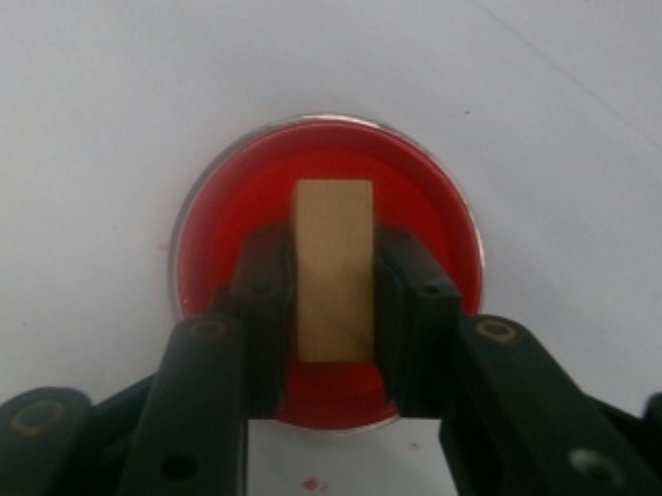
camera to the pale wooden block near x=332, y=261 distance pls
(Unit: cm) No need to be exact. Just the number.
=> 7
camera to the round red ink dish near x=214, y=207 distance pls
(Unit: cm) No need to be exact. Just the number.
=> 11
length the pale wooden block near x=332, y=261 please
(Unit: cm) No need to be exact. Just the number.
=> 3
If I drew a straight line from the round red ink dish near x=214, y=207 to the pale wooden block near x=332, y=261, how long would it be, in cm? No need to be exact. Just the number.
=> 4
